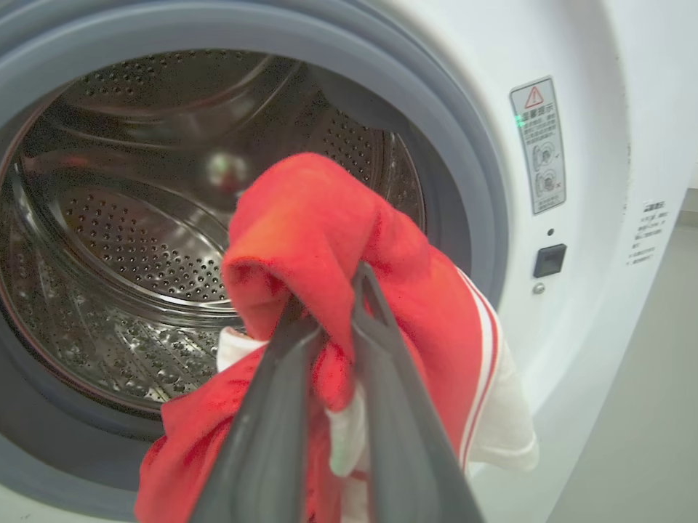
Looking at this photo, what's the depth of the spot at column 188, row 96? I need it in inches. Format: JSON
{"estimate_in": 18.1}
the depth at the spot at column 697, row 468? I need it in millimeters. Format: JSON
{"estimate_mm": 572}
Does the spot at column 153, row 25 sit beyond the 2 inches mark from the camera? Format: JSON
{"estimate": true}
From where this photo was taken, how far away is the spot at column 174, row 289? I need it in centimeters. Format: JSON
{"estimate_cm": 58.1}
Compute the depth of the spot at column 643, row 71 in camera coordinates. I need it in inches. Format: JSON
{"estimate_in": 7.2}
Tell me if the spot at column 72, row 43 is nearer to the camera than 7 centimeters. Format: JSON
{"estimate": false}
